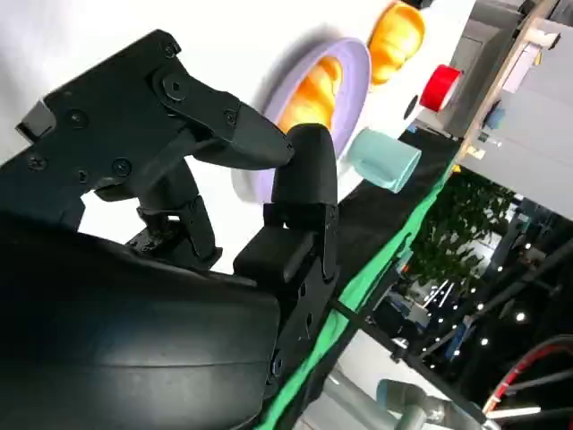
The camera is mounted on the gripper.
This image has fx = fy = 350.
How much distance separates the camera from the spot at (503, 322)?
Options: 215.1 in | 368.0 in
215.1 in

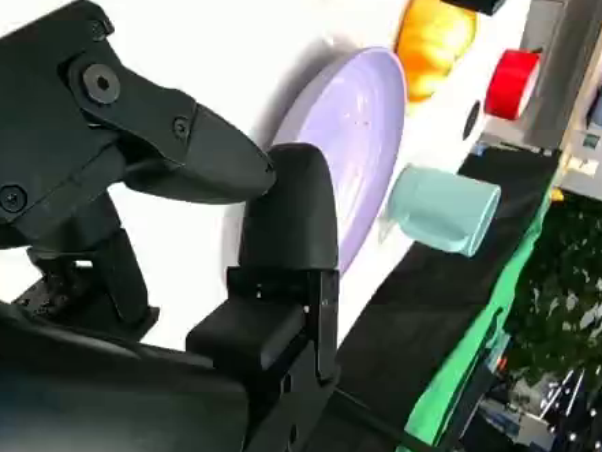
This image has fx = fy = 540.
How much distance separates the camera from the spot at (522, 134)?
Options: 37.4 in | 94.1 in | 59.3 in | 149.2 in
94.1 in

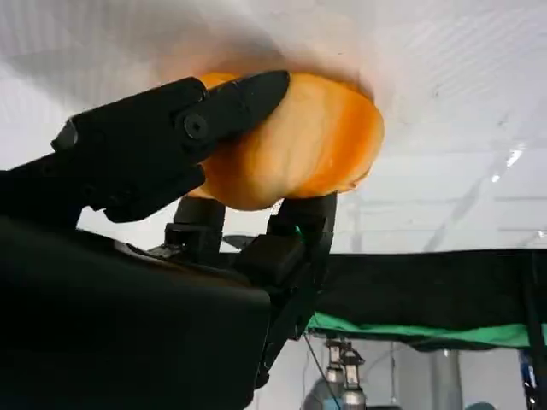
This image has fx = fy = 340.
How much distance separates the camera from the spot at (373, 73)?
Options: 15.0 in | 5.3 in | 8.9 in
5.3 in

